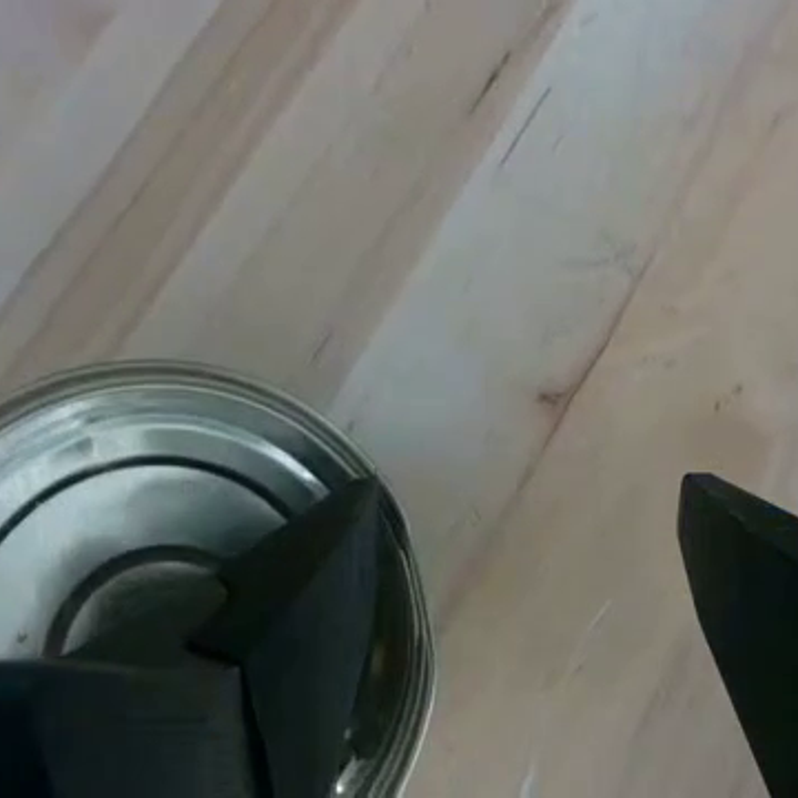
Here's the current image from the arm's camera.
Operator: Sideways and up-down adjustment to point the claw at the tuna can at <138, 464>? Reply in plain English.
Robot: Move 6.3 cm to the left and 0.7 cm up to align with the tuna can at <138, 464>.
